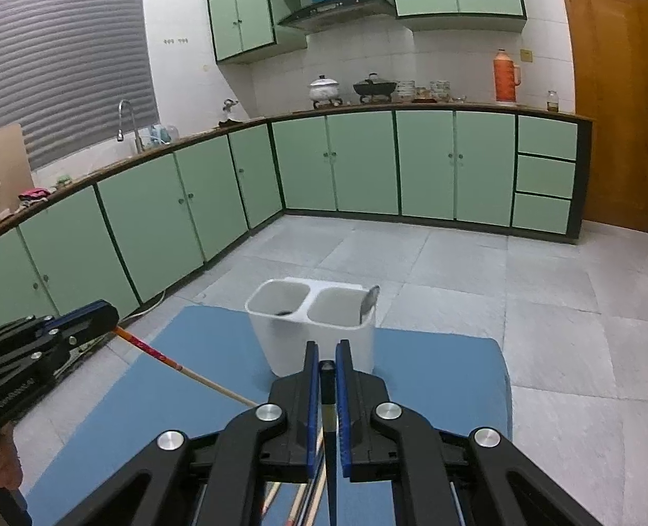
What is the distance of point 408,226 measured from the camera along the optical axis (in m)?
2.056

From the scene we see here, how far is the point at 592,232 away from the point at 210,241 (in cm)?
260.8

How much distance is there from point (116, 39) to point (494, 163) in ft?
8.479

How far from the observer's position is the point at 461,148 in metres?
1.661

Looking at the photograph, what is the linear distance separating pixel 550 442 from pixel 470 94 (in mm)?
2179

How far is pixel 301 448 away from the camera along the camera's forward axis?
63mm

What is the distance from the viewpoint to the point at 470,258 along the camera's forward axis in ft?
5.253

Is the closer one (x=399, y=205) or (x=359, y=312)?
(x=359, y=312)

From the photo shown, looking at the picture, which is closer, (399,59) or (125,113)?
(125,113)

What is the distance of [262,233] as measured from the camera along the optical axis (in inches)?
89.62

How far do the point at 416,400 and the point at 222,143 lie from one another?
75.07 inches

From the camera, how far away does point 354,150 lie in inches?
79.16

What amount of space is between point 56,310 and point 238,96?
7.567 ft

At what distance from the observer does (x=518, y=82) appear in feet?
4.592

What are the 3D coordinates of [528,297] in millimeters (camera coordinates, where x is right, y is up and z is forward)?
(936, -154, 1237)

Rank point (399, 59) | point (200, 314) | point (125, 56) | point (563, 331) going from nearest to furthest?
point (200, 314) < point (563, 331) < point (125, 56) < point (399, 59)

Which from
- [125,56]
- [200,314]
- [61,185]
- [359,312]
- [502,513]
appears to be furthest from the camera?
[125,56]

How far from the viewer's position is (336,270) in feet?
5.494

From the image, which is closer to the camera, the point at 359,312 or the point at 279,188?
the point at 359,312

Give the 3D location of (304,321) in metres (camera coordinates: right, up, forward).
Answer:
(-0.021, -0.064, 0.342)

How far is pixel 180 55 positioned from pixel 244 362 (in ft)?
8.200

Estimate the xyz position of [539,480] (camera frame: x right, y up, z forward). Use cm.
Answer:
(4.2, -4.2, 4.0)

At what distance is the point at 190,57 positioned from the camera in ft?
6.564
